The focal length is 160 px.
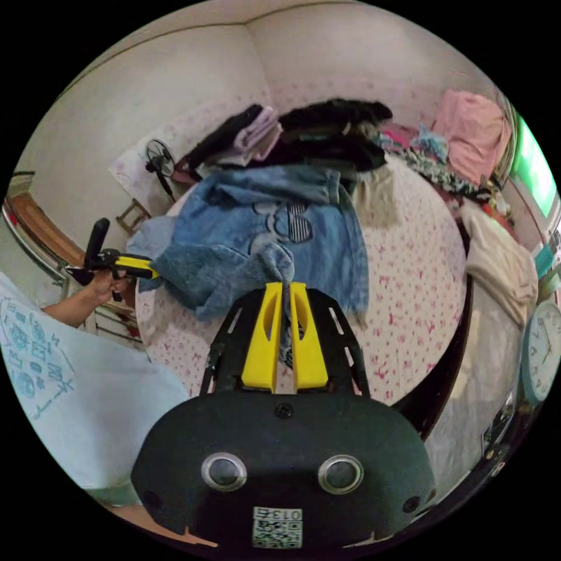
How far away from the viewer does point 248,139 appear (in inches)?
19.60

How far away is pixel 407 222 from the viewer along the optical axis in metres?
0.404

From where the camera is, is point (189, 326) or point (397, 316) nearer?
point (397, 316)

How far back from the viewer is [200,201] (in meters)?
0.589

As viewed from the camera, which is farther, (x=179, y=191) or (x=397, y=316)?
(x=179, y=191)

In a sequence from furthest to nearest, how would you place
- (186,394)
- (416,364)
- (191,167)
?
1. (191,167)
2. (186,394)
3. (416,364)

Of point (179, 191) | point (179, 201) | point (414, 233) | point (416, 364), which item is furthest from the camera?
point (179, 191)

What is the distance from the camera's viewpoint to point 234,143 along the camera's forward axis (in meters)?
0.475

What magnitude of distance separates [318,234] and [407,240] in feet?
0.864

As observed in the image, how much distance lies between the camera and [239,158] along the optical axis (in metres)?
0.541

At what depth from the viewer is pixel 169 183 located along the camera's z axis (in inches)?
57.94

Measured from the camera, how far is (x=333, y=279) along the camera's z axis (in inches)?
14.39

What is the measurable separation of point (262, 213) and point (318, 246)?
23.7 cm

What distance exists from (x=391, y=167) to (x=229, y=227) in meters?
0.785

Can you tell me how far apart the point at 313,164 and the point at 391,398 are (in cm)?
71.5

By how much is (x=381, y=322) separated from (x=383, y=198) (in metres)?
0.440

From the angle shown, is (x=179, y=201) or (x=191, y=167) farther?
(x=179, y=201)

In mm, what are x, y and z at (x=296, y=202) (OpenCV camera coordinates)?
(49, -274, 503)

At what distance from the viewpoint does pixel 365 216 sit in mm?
443

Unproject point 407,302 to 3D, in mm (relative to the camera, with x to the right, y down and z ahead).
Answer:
(291, 41, 311)

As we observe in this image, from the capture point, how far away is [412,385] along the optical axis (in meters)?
0.233

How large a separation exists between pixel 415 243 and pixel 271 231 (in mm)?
430

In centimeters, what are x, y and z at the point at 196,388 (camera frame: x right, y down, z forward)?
(-21.0, 25.6, 32.3)
